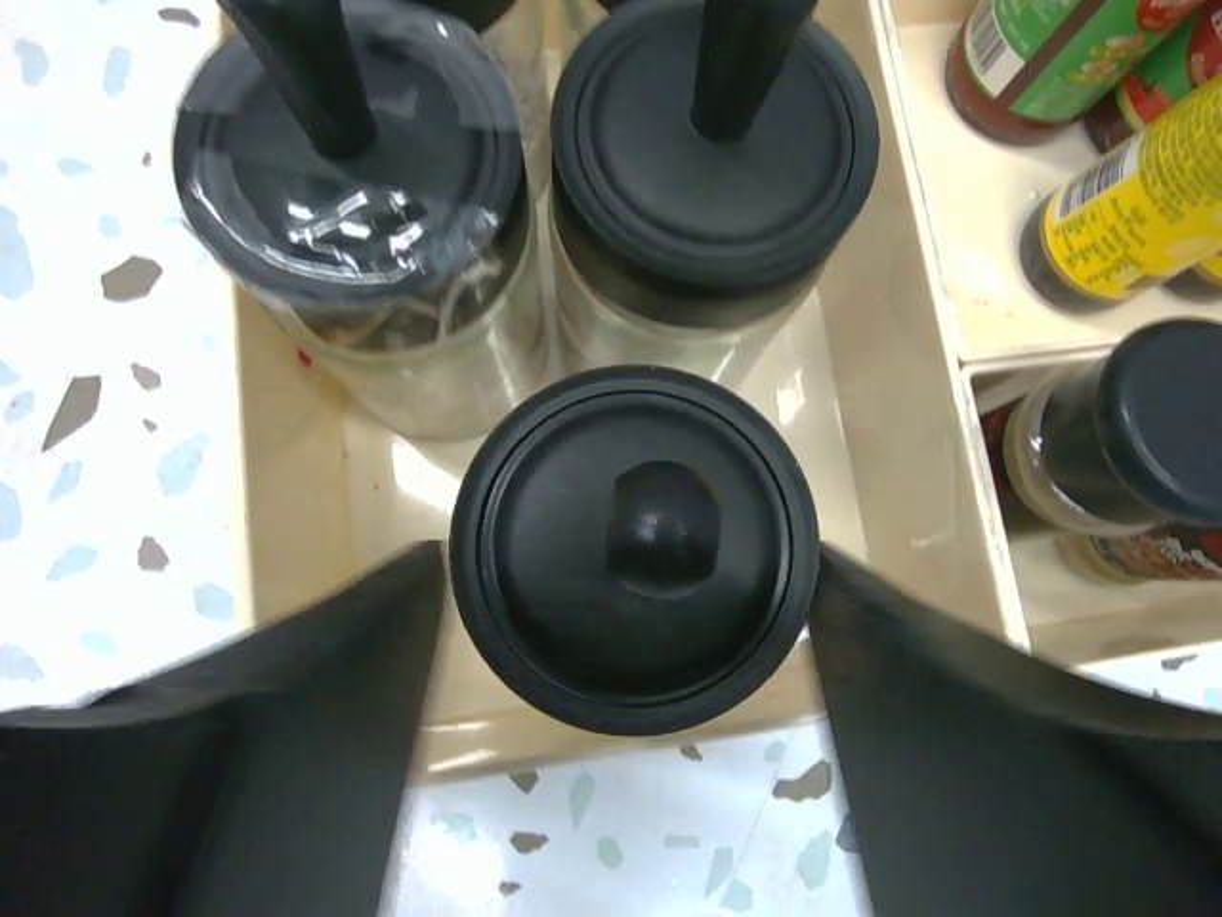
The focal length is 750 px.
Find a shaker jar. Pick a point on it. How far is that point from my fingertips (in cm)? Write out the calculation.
Where the fingertips would meet: at (619, 560), depth ≈ 14.9 cm
Shaker jar: at (350, 172), depth ≈ 12.9 cm
Forward = object depth - fingertip depth = 12.9 - 14.9 = -2.0 cm
Right of the fingertips ≈ -4.6 cm
Down from the fingertips ≈ -6.9 cm
Distance = √(forward² + right² + down²) = √((-2.0)² + (-4.6)² + (-6.9)²) = 8.5 cm
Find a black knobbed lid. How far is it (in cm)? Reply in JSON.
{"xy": [634, 533], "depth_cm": 8.9}
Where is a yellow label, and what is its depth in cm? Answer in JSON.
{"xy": [1135, 220], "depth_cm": 21.1}
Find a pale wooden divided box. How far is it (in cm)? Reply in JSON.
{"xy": [923, 310], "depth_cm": 18.6}
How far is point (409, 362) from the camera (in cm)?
15.9
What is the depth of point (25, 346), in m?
0.233
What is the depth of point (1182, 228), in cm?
20.3
